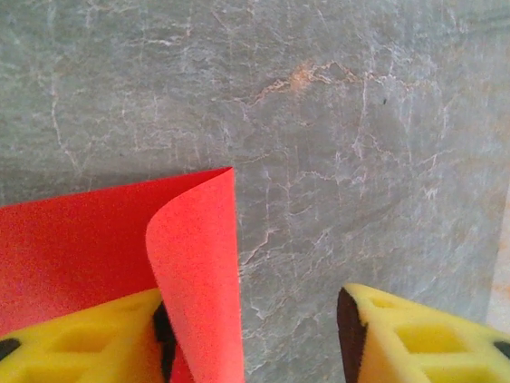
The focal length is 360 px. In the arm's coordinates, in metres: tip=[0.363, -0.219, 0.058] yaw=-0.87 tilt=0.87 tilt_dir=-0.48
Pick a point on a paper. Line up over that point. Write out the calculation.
Paper: at (197, 270)
Spot straight below the gripper: (190, 273)
Gap right in the picture ~ 0.004 m
Gap up in the picture ~ -0.001 m
Picture right, in the arm's axes = (cos(yaw), sin(yaw)) = (cos(-0.87), sin(-0.87)) = (0.645, -0.764)
Picture up, in the arm's axes = (-sin(yaw), cos(yaw)) = (0.764, 0.645)
Move = gap right * picture right + gap up * picture up = 0.004 * (0.645, -0.764) + (-0.001) * (0.764, 0.645) = (0.002, -0.004) m
Goal = tip + move = (0.363, -0.219) + (0.002, -0.004) = (0.365, -0.223) m
Length of the move = sqrt(0.002**2 + (-0.004)**2) = 0.004 m
Lined up before moving (within 0.02 m)? 0.004 < 0.02, so yes
